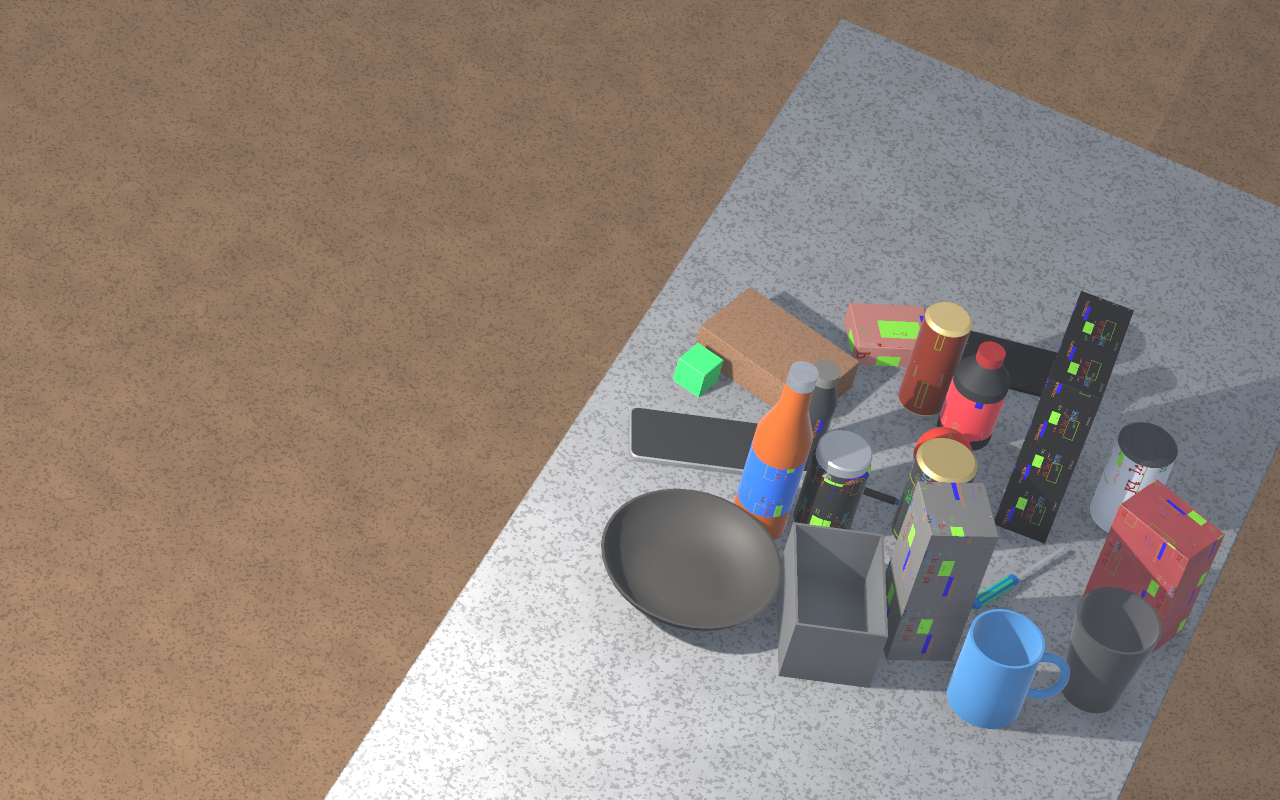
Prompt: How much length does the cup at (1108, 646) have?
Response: 0.13 meters

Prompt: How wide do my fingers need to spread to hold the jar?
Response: 0.06 meters

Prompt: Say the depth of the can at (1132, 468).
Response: 4.11 meters

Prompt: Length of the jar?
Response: 0.10 meters

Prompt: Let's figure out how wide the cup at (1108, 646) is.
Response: 0.08 meters

